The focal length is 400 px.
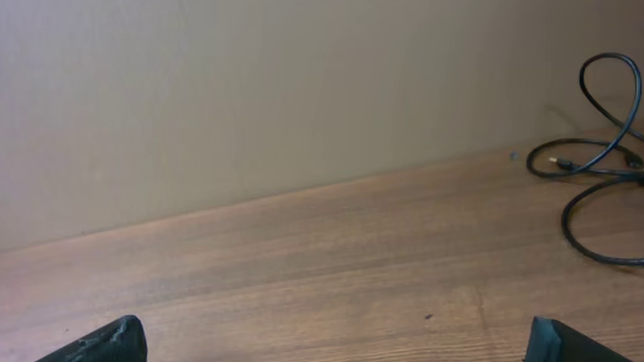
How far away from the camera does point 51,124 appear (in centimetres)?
64.3

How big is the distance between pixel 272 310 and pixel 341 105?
0.32 metres

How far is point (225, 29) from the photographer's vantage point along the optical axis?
1.840 feet

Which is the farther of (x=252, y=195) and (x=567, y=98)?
(x=252, y=195)

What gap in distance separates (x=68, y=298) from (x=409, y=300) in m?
0.45

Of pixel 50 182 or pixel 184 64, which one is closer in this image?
pixel 184 64

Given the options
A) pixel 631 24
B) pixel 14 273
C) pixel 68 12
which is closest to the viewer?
pixel 631 24

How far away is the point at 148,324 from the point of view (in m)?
0.44

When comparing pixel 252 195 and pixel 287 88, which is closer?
pixel 287 88

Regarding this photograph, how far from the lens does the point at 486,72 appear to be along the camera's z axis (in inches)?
21.86

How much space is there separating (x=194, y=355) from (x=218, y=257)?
0.550 feet

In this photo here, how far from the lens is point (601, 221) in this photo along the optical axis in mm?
385

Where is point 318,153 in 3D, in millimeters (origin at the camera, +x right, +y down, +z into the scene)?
(-5, -42, 628)

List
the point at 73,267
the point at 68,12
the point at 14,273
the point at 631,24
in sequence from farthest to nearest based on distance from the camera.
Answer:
the point at 14,273
the point at 73,267
the point at 68,12
the point at 631,24

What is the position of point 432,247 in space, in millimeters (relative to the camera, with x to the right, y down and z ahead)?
(119, 72, 424)

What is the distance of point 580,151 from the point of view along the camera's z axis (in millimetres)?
523

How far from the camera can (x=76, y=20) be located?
1.879ft

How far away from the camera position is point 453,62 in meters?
0.55

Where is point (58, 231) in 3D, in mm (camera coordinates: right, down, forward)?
(-466, 90, 728)

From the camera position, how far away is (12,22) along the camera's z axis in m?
0.58

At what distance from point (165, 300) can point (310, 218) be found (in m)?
0.21

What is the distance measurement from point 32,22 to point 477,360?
69.1cm

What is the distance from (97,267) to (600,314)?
2.029ft
